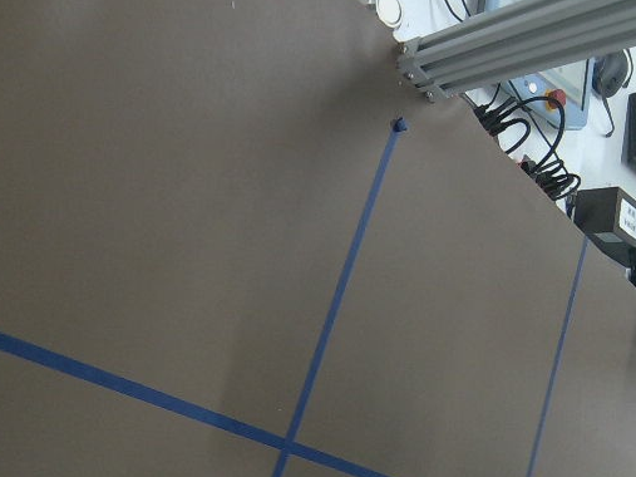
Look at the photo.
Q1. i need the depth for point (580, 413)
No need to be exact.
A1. around 33 in

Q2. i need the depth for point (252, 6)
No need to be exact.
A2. around 19 in

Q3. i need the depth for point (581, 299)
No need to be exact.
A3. around 33 in

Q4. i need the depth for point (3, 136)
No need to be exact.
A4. around 14 in

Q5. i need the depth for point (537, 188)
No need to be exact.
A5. around 30 in

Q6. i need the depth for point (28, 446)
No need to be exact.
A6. around 14 in

